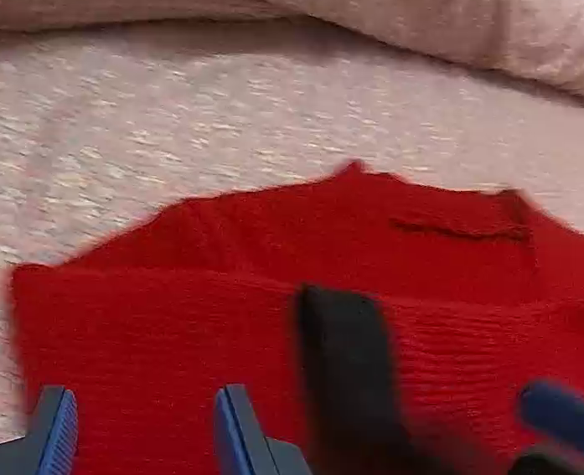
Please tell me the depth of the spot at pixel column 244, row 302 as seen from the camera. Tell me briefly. 193 mm, roughly.
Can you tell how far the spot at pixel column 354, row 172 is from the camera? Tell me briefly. Looks like 292 mm.
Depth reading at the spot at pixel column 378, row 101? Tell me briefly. About 377 mm from the camera.
